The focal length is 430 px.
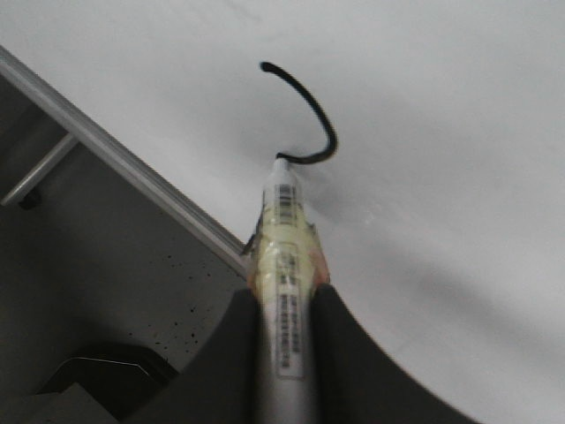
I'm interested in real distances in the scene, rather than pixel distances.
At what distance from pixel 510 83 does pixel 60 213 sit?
1198 millimetres

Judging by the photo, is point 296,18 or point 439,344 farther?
point 439,344

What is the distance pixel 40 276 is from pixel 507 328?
45.94 inches

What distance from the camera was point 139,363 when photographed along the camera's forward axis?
3.123 ft

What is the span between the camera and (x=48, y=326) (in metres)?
1.053

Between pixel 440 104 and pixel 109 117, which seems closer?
pixel 440 104

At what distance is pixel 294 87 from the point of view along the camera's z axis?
0.157m

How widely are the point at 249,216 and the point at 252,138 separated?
0.145ft

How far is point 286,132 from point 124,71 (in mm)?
92

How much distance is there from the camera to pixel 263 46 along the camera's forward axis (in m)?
0.155

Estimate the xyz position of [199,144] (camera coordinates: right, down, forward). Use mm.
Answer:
(-40, -27, 203)

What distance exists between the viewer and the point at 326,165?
16.7cm

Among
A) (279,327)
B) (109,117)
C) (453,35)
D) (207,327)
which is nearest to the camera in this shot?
(279,327)

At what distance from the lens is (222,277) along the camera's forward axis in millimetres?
1073

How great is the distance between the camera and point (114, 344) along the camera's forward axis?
103.2 centimetres

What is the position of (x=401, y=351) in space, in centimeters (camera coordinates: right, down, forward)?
(5.2, 6.7, 19.7)

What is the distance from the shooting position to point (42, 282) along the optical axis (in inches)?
42.65

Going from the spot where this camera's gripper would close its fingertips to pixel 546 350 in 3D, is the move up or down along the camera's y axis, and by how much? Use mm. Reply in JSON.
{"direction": "down", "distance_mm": 20}

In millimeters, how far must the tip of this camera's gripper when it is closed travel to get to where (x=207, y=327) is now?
984

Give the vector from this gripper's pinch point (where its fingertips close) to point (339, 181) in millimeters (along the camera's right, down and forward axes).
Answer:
(20, -40, 50)

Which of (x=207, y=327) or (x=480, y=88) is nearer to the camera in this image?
(x=480, y=88)

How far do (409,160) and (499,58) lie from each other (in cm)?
4.1

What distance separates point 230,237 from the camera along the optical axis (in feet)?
0.747

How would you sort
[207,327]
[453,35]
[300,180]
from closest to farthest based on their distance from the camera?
[453,35], [300,180], [207,327]

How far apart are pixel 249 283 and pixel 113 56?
143 millimetres

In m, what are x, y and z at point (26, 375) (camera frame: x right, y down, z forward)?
(-0.607, 0.405, 1.020)

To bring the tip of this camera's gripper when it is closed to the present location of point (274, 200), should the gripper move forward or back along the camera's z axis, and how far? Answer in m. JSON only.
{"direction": "forward", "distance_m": 0.024}
